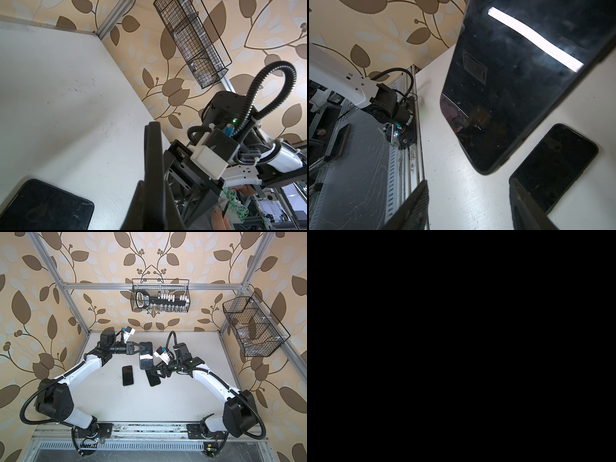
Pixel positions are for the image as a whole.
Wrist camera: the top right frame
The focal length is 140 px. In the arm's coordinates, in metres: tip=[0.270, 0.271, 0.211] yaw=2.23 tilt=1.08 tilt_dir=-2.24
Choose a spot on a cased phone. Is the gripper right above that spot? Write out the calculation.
Cased phone: pixel (511, 87)
Where the gripper would land: (512, 195)
Error right in the image ≈ 0.043 m
Error up in the image ≈ 0.038 m
Image right, in the arm's axes = (cos(yaw), sin(yaw)) = (cos(2.23), sin(2.23)) = (-0.612, 0.790)
Image up, in the arm's axes = (-sin(yaw), cos(yaw)) = (-0.790, -0.612)
Move = error right · image right + error up · image up = 0.043 · (-0.612, 0.790) + 0.038 · (-0.790, -0.612) = (-0.056, 0.011) m
Goal = tip + move = (0.270, 0.271) + (-0.056, 0.011) = (0.214, 0.282) m
Length of the move = √((-0.056)² + 0.011²) = 0.057 m
Lined up (within 0.02 m)? 0.057 ≥ 0.02, so no
